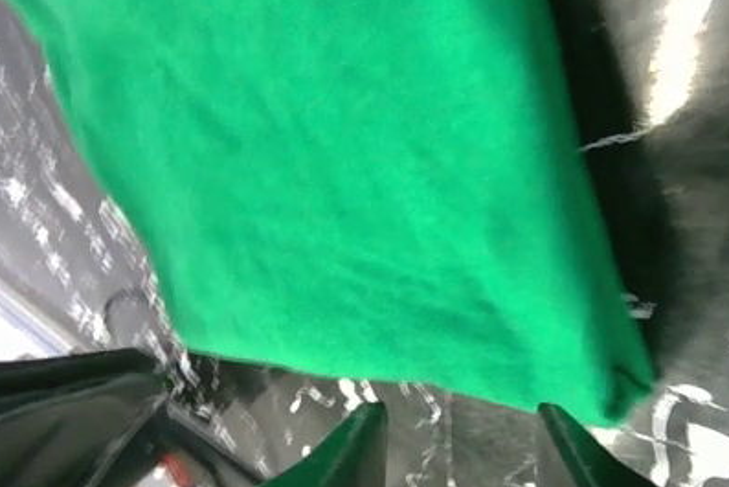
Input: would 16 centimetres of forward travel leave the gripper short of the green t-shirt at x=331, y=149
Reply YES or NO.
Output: NO
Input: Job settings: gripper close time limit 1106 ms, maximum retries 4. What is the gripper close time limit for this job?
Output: 1106 ms
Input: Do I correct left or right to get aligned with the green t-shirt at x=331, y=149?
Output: left
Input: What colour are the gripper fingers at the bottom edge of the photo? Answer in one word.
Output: Black
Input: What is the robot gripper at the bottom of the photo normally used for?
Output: It is used for grasping and moving objects.
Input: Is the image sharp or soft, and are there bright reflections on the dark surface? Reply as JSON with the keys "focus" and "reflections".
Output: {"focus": "soft", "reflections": true}
